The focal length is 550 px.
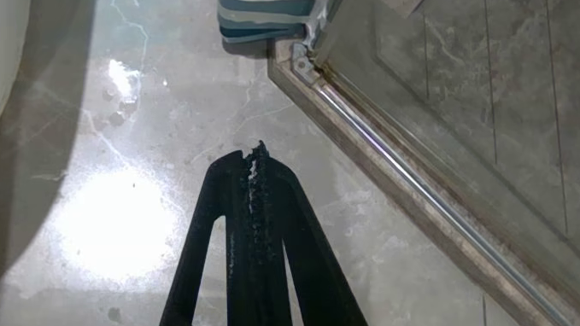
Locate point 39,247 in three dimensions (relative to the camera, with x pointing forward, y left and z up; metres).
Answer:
(0.594, 0.286, -0.095)

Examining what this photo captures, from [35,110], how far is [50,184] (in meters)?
0.096

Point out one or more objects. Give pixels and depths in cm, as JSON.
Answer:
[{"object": "floor", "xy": [107, 231], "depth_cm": 61.3}]

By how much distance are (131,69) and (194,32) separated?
9.3 cm

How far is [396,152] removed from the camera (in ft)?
2.158

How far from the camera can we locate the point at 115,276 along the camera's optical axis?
23.67 inches

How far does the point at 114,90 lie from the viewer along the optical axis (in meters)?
0.660

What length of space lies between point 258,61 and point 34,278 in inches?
14.77

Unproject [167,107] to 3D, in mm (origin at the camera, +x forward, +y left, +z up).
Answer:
(666, 149, 69)

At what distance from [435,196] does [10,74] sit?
519 millimetres

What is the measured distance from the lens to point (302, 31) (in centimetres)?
66.7

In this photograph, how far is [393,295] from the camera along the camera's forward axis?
2.129ft

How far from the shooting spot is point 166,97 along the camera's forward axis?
669 mm

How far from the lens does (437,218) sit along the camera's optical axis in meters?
0.646

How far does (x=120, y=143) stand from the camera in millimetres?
643
